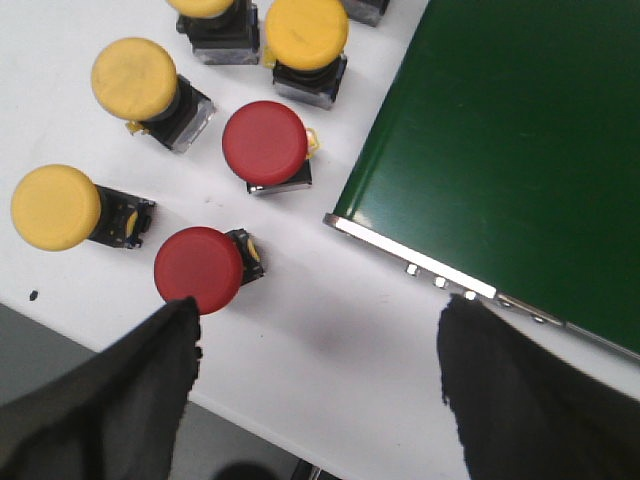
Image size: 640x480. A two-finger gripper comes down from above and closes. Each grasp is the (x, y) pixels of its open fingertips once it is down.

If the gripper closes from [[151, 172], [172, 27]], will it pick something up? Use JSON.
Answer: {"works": true}

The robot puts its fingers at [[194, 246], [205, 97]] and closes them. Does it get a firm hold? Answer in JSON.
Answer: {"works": false, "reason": "finger_hits_object"}

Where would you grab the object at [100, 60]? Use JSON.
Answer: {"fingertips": [[114, 142], [196, 55]]}

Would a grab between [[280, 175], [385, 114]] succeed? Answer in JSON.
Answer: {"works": false, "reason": "finger_hits_object"}

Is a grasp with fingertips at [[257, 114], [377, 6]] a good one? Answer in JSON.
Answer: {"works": false, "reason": "finger_hits_object"}

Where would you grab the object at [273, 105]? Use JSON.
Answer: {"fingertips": [[218, 184], [323, 125]]}

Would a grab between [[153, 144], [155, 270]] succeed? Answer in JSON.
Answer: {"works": false, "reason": "slips"}

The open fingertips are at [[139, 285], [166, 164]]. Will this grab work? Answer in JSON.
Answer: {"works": false, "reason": "slips"}

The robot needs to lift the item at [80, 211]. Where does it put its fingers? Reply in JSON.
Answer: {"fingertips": [[71, 273], [97, 152]]}

